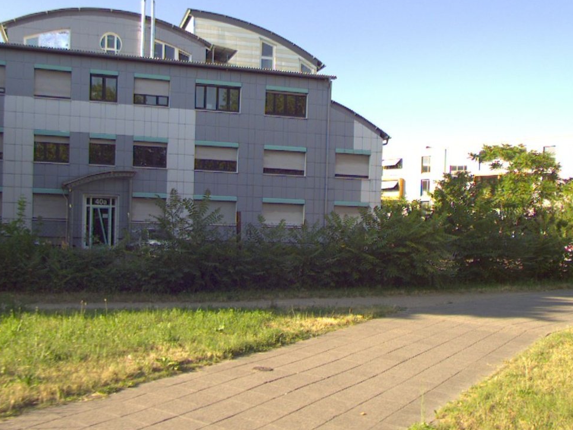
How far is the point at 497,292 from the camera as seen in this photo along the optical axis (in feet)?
46.3

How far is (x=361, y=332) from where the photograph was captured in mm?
7951

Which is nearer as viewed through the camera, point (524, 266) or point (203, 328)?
point (203, 328)

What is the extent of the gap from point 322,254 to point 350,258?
2.19 ft

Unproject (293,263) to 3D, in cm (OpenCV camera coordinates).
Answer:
(12, 103, 1295)

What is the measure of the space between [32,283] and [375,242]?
24.6 feet

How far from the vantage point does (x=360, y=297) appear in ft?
40.5

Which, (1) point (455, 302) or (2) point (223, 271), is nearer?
(1) point (455, 302)

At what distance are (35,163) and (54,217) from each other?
2.92 metres

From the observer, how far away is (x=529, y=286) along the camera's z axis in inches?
609

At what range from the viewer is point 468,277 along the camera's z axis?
1582 cm

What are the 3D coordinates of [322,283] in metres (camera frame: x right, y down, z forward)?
(0.79, 1.48, 13.44)

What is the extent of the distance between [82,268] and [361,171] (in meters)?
27.1

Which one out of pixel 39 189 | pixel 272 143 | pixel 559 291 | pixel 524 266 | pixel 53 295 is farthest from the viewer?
pixel 272 143

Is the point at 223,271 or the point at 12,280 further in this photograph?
the point at 223,271

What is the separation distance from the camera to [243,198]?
3465cm

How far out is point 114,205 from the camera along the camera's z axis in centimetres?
3237

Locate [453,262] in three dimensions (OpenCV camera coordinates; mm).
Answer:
(4249, 1194, 15671)

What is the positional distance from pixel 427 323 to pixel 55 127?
2712 centimetres

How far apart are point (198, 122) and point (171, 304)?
25.2 meters

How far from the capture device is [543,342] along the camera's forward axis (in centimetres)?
760

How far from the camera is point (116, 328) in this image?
7086mm

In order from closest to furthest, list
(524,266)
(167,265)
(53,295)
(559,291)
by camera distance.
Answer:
(53,295)
(167,265)
(559,291)
(524,266)
